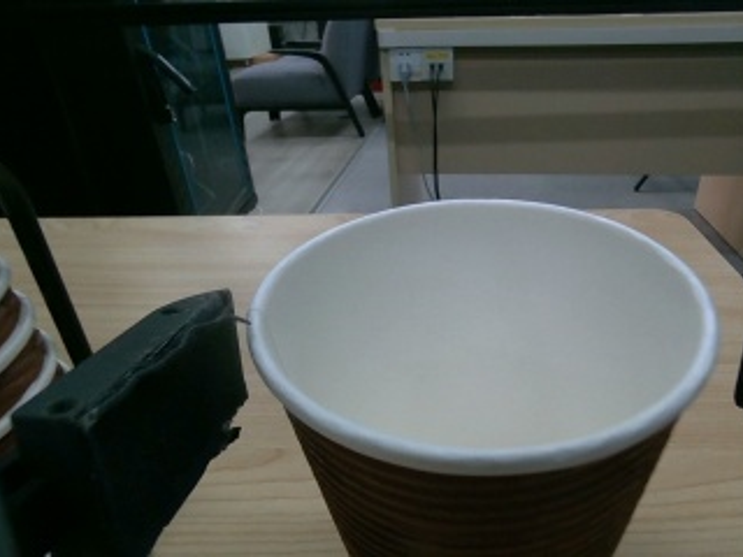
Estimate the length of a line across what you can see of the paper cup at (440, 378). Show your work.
True size ≈ 6.9 cm
Endpoints: (261, 378), (709, 378)
Size in the image = 709 − 261 = 448 px
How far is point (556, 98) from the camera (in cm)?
138.3
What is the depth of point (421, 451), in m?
0.065
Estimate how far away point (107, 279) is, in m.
0.330
